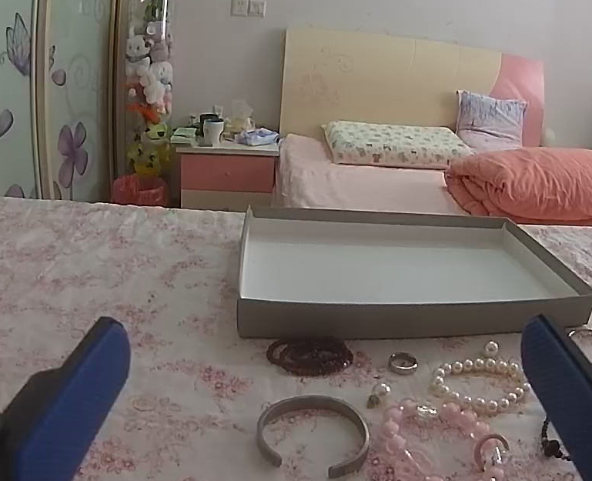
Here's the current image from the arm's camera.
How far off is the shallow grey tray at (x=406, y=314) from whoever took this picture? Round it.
0.36 m
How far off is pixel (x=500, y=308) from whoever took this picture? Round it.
0.37 m
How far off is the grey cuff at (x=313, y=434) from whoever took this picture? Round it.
0.28 m
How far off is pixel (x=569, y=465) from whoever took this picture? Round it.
0.24 m
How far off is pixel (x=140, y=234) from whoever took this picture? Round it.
0.53 m
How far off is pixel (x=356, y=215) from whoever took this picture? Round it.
0.55 m
